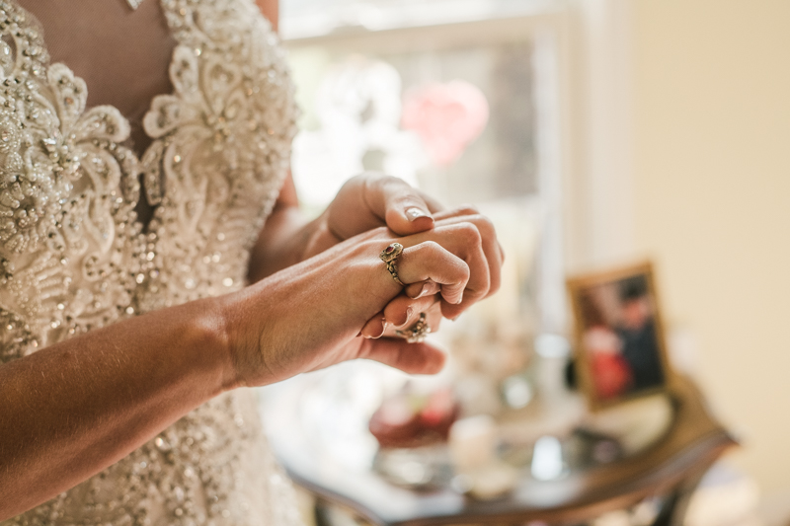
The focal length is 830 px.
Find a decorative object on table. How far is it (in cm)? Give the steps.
Position in the image: (618, 336)
Opposite edges: (612, 270), (624, 401)
Apparent size = √((624 - 612)² + (401 - 270)²) = 132 px
Physical size ≈ 18.0 cm
Depth = focal length · physical size / apparent size = 830 · 18.0 / 132 = 113.2 cm
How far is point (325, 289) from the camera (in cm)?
54.5
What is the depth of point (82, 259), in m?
0.604
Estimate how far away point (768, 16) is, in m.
1.233
